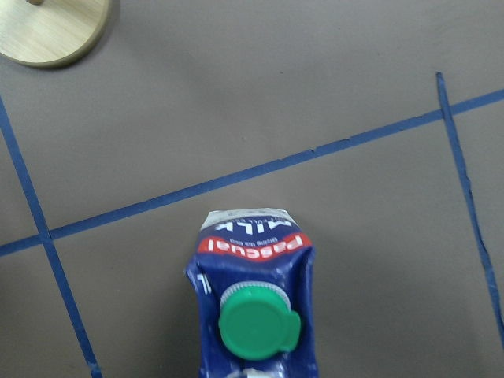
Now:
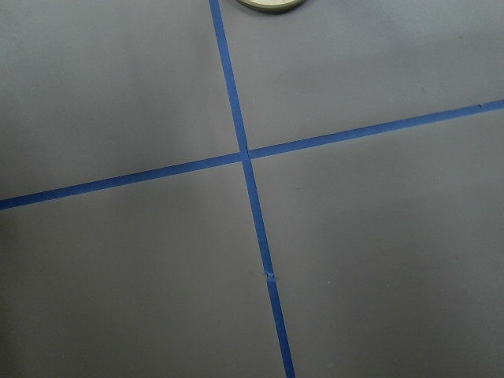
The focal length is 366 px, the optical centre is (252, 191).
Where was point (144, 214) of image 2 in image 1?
out of view
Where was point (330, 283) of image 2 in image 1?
[162, 366]
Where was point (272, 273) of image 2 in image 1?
[95, 364]
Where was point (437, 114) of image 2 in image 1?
[263, 166]
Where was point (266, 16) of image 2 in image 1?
[48, 74]
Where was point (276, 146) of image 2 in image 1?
[79, 223]
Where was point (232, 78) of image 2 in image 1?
[18, 150]
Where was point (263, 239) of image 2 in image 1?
[80, 327]
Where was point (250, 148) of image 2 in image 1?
[50, 228]
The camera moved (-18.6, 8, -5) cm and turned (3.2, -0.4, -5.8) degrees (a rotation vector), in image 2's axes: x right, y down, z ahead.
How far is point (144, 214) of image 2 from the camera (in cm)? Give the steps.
Match in image 1: out of view, so can't triangulate
Estimated depth ~ 38.7 cm
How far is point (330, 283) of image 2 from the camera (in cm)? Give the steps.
Match in image 1: (162, 366)
Lens distortion: small
Without the rotation = (162, 366) rotated by (-3.2, 0.4, 5.8) degrees = (143, 381)
Disparity in x = 143 - 330 = -187 px
Pixels from centre = 143 - 252 = -109 px
Depth = (focal length * move right - pixels from centre * move ahead) / disparity = (366 * (-18.6) - (-109) * (-5)) / (-187) = (-6807.6 - 545) / (-187) = -7352.6 / (-187) = 39.3 cm
